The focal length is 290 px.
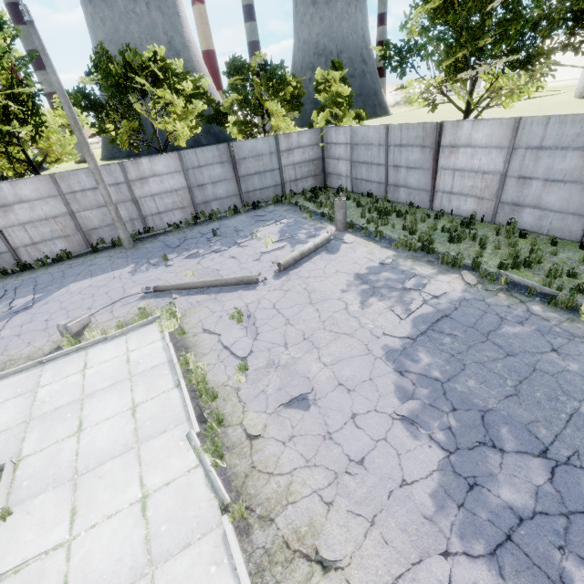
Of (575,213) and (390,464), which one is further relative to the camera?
(575,213)

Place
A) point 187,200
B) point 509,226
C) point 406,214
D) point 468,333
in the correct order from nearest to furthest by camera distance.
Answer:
point 468,333 → point 509,226 → point 406,214 → point 187,200

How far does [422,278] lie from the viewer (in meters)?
8.90

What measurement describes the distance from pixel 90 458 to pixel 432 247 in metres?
10.7

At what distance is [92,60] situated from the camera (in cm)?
1853

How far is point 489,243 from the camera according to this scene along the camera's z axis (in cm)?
1044

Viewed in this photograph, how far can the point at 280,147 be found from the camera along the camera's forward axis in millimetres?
18000

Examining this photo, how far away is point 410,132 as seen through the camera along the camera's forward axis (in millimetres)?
13406

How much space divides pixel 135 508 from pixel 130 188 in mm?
14787

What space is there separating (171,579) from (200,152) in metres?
17.2

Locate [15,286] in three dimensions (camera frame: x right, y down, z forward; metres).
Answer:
(-11.46, -0.21, 12.12)

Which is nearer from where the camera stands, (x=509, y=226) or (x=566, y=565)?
(x=566, y=565)

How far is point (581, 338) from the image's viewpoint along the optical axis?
6207 millimetres

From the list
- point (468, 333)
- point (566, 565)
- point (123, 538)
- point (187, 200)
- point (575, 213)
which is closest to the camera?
point (566, 565)

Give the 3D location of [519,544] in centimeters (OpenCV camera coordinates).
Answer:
(279, 310, 358)

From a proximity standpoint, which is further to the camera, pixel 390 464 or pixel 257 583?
pixel 390 464

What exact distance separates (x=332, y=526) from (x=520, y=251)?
9.38m

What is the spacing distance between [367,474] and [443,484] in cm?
106

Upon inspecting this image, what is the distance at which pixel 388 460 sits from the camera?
15.1ft

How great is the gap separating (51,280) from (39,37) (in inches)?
349

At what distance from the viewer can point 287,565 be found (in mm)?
3676

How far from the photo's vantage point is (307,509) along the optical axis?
416 centimetres

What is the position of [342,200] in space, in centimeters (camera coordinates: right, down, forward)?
(214, -387, 1231)
